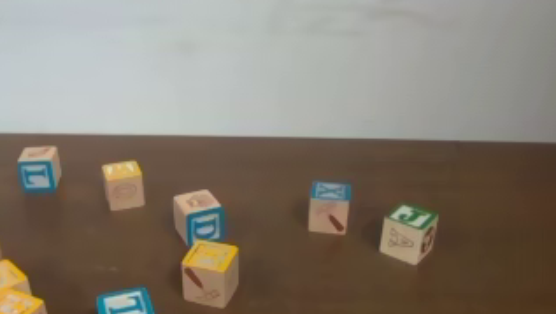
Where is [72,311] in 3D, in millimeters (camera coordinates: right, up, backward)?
(-138, -104, -365)

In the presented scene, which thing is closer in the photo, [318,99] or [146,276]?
[146,276]

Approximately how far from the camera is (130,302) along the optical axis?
1.081 ft

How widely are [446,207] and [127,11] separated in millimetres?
368

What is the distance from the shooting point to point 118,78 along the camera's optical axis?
0.618m

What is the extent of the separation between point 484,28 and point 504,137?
126mm

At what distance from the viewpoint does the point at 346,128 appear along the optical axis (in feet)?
2.130

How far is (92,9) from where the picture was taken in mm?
587

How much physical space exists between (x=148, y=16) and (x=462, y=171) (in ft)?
1.164

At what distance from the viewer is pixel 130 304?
1.075 ft

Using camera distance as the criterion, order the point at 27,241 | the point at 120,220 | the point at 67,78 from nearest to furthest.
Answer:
the point at 27,241 → the point at 120,220 → the point at 67,78

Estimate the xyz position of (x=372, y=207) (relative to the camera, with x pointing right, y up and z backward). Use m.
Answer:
(0.083, -0.046, -0.510)

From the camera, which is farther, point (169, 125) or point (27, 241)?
point (169, 125)

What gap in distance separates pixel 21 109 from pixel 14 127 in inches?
0.99

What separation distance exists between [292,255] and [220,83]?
253 mm

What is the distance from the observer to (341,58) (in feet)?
2.022

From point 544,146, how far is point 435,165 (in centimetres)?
14.4

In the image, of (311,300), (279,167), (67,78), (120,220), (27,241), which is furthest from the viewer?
(67,78)

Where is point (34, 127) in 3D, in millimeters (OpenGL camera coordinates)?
(-282, 35, -641)

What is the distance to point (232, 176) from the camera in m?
0.559

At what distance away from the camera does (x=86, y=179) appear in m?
0.543

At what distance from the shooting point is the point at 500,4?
59.7 centimetres

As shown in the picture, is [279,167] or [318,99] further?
[318,99]
